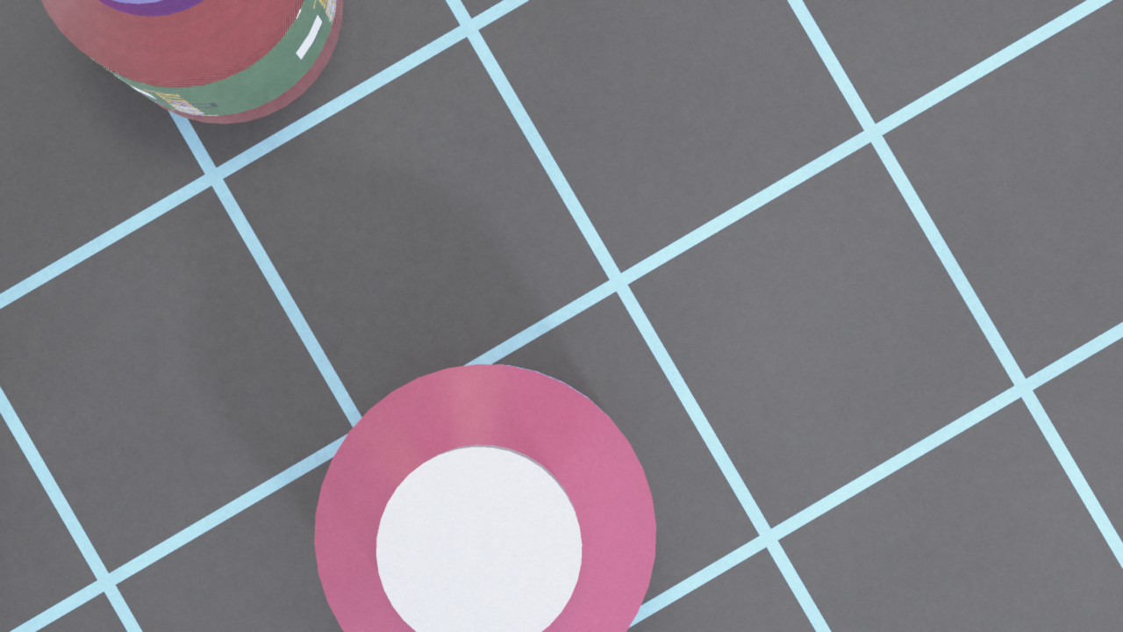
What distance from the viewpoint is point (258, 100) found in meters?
0.45

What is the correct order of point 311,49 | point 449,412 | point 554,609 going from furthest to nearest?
point 311,49 > point 449,412 > point 554,609

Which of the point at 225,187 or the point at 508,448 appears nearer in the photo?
the point at 508,448

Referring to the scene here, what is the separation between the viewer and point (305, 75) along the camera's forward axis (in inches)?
18.06

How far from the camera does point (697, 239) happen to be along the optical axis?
47.1 cm

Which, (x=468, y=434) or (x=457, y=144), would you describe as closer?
(x=468, y=434)

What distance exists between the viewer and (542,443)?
377 millimetres

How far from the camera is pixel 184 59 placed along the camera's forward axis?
398mm

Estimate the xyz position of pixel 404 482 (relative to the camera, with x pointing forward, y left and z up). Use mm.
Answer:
(358, 23, -24)

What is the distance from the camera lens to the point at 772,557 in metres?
0.47

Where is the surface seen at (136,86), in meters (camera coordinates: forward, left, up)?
(0.425, 0.074, 0.040)

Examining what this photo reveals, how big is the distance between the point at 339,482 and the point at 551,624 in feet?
0.14

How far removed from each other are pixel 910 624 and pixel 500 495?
138mm

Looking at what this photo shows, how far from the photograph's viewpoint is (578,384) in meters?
0.47

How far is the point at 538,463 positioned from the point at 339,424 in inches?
4.24

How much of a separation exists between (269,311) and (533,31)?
0.07 meters

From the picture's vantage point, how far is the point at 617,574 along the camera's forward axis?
383mm
